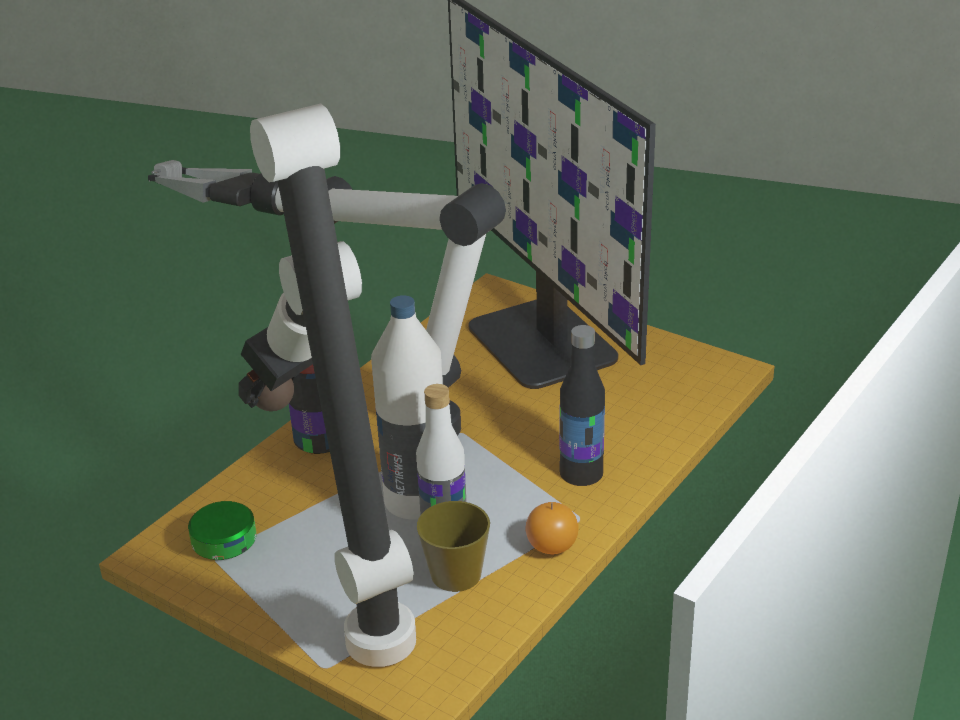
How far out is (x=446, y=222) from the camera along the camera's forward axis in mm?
1726

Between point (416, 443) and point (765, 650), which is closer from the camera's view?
point (765, 650)

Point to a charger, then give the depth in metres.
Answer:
(168,169), 2.035 metres

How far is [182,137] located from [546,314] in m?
2.58

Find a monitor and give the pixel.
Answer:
[554, 196]

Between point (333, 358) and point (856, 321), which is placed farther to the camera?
point (856, 321)

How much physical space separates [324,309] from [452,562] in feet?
1.34

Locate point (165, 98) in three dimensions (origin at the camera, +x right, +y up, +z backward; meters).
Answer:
(-1.054, 0.876, -4.594)

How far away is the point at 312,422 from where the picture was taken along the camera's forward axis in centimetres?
190.9

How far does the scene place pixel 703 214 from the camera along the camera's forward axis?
12.638 feet

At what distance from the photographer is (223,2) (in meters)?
4.32

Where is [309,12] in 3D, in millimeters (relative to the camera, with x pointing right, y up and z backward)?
(-526, 1073, -4233)

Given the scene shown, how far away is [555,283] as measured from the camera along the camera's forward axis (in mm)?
2053

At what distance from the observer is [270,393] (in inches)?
67.01

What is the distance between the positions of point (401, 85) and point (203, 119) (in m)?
0.72

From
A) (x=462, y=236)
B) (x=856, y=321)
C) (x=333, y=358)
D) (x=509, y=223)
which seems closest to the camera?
(x=333, y=358)

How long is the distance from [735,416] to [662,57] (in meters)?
2.13

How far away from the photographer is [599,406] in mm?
1805

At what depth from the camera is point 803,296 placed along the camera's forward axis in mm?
3468
